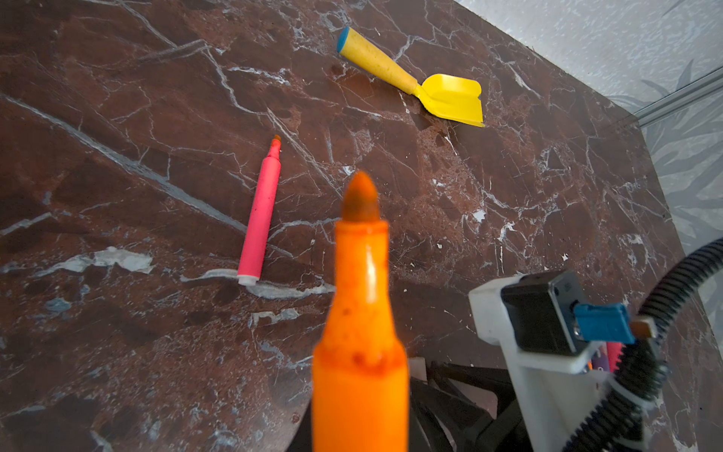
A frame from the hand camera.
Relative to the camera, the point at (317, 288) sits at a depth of 212 mm.
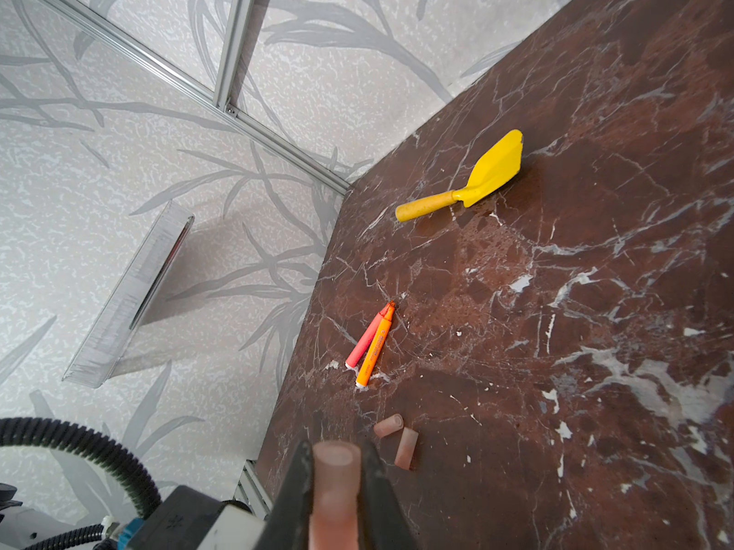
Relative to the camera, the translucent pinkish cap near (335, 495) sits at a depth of 70 mm.
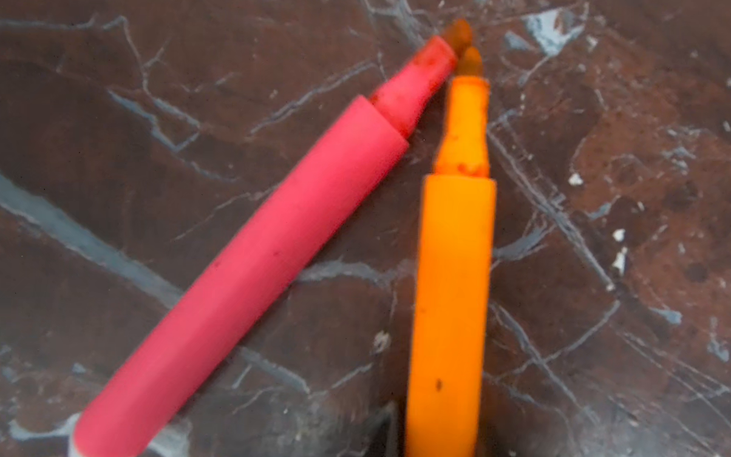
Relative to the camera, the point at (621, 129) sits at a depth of 85 mm.
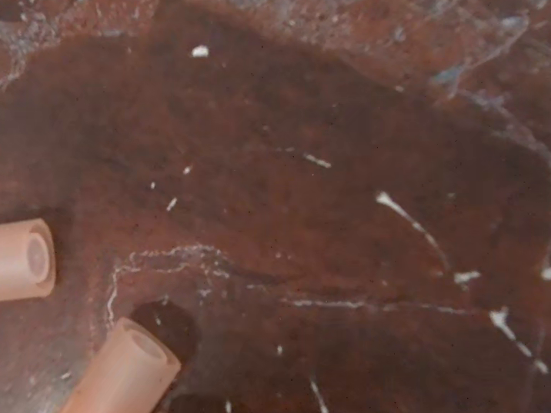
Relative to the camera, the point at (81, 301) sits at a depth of 108 mm.
